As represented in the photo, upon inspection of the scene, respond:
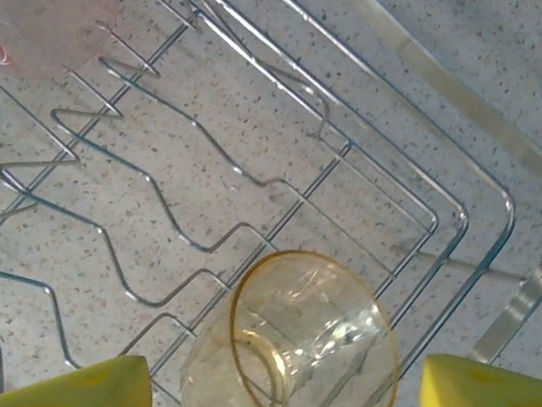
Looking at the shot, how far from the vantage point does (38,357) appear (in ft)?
0.813

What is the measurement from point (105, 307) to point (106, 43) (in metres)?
0.153

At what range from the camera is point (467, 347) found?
260 millimetres

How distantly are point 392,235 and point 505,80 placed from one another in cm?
12.1

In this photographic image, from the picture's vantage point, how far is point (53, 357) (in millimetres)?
248

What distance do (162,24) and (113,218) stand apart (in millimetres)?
118

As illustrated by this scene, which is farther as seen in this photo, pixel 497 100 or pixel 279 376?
pixel 497 100

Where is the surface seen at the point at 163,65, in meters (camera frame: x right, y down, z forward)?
(-0.063, -0.081, 0.267)

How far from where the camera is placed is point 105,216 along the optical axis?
25.7 cm

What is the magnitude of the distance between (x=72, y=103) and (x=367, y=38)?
0.587 ft

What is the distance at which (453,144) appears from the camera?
0.270 metres

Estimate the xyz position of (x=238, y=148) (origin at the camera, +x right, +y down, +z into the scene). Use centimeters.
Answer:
(-1.9, -3.2, 26.4)

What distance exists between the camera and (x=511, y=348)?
0.261 m

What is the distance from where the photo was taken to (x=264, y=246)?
259mm

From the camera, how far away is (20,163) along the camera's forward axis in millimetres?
256
